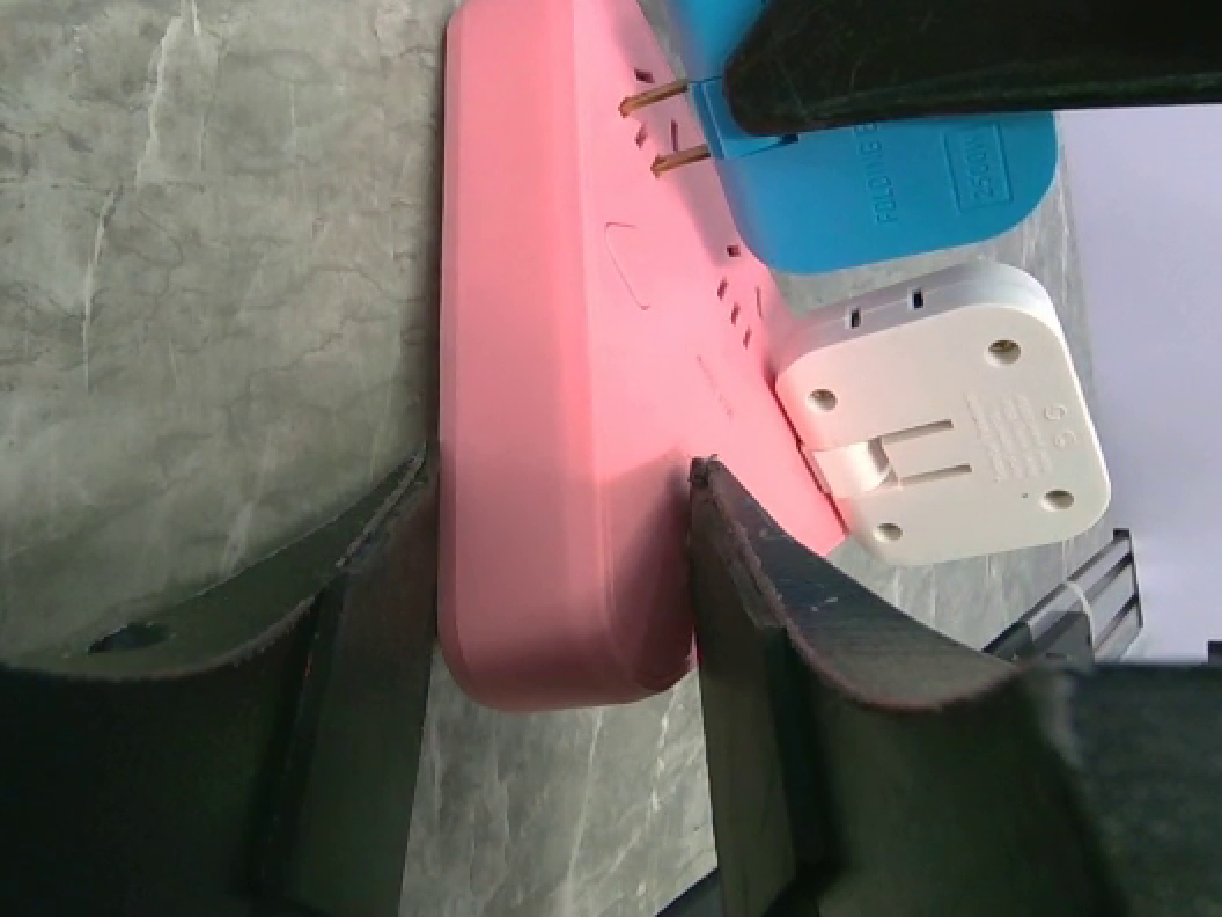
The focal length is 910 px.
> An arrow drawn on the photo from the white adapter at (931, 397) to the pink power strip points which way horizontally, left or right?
Left
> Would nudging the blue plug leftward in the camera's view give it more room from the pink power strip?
No
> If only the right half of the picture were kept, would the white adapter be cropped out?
No
